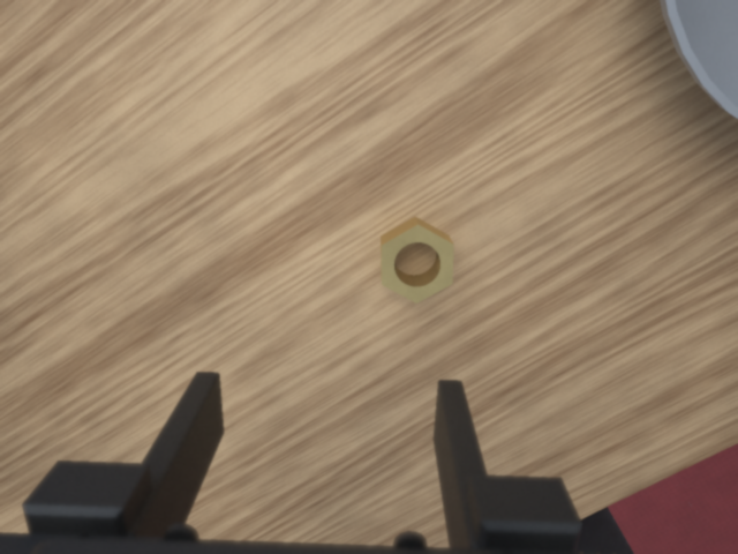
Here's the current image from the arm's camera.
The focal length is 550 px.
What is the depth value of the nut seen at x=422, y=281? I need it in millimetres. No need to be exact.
254
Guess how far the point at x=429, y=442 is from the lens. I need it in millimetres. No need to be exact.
295
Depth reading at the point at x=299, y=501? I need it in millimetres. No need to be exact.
307
